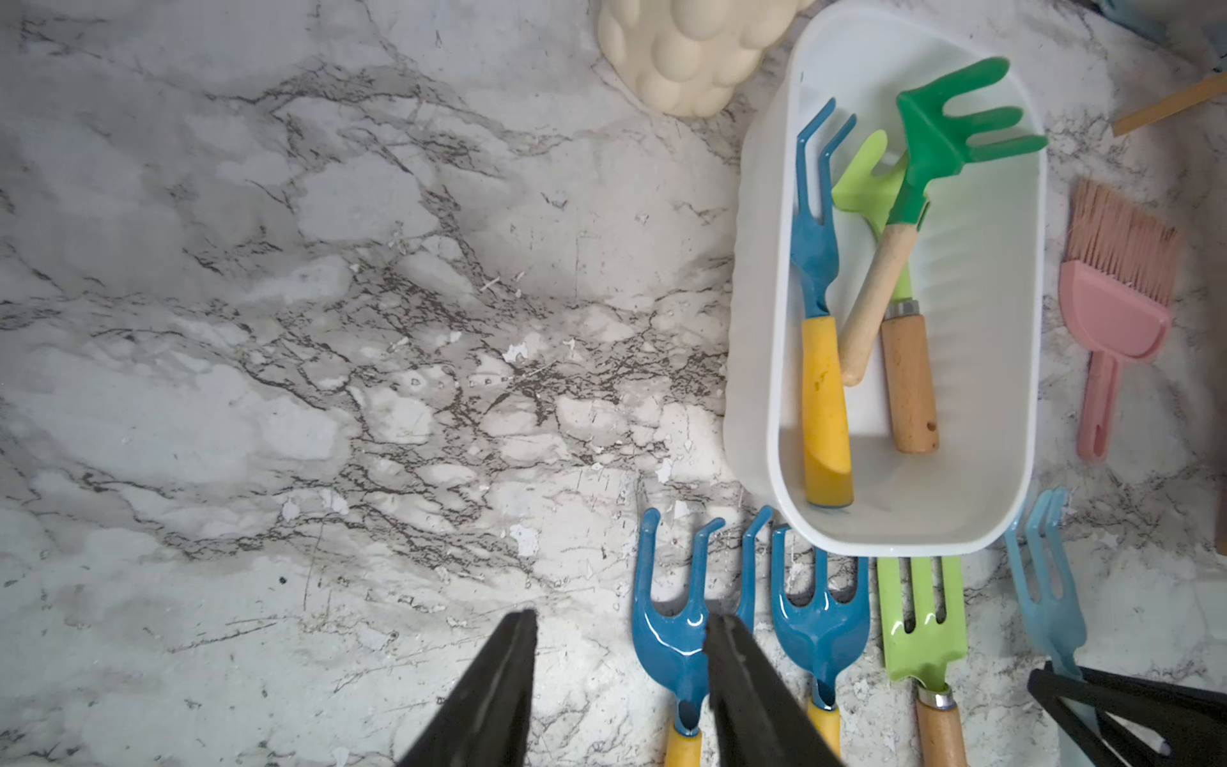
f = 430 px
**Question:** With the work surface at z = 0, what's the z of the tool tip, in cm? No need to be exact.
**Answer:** 14

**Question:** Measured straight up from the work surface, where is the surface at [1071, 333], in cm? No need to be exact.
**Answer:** 0

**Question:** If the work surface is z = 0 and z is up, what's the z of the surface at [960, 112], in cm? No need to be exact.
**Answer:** 5

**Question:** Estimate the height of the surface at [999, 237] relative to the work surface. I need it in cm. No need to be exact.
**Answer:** 5

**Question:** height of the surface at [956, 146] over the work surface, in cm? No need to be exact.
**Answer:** 5

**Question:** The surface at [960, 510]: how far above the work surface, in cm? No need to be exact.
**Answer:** 5

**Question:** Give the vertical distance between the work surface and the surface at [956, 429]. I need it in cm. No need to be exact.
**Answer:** 3

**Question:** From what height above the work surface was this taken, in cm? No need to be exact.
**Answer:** 23

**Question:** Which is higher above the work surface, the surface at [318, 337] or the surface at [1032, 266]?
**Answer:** surface at [1032, 266]

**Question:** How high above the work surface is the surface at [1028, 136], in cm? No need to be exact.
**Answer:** 7

